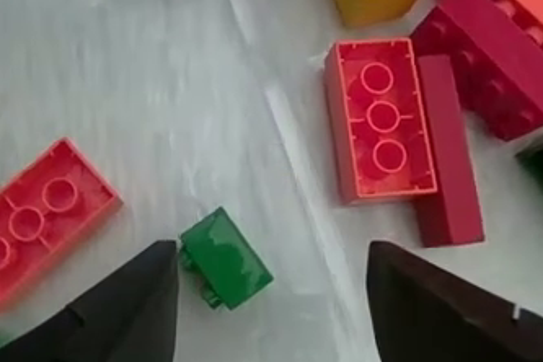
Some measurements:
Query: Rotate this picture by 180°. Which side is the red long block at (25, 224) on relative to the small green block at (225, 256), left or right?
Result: right
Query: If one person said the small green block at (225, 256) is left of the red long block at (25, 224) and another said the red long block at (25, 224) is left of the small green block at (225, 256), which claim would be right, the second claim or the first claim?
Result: the second claim
